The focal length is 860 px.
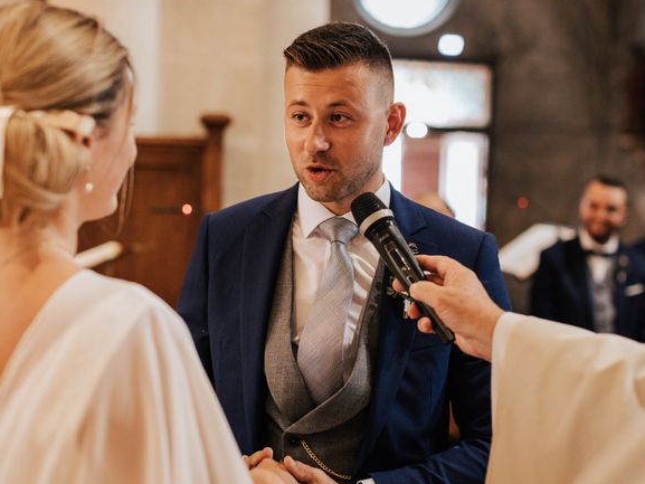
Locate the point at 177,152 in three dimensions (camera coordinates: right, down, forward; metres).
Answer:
(-1.08, -0.67, 6.40)

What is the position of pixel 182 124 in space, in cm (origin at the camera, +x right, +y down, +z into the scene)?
(-111, -94, 684)

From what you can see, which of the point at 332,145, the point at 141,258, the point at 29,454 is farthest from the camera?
the point at 141,258

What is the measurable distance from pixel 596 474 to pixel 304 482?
0.60 metres

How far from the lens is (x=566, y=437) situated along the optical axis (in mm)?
1645

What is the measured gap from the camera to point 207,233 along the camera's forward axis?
2.26m

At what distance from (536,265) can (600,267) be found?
1.17 metres

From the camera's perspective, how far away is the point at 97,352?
3.92ft

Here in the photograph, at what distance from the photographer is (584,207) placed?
21.8 feet

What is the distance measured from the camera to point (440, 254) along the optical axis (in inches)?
84.7

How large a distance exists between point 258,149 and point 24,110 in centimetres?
565

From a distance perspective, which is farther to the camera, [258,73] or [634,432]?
[258,73]

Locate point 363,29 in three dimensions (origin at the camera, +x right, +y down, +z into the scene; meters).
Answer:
(0.11, -0.55, 2.20)

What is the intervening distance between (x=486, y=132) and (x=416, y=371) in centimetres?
1006

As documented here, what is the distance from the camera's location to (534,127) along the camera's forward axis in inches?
466

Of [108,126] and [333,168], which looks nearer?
[108,126]

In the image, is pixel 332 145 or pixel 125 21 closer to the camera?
pixel 332 145

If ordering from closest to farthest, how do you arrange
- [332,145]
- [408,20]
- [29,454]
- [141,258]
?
[29,454] < [332,145] < [141,258] < [408,20]

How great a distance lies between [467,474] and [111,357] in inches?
44.1

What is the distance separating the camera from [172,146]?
637cm

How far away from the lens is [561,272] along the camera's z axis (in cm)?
608

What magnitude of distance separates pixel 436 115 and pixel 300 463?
1003 centimetres

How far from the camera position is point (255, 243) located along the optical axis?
217cm
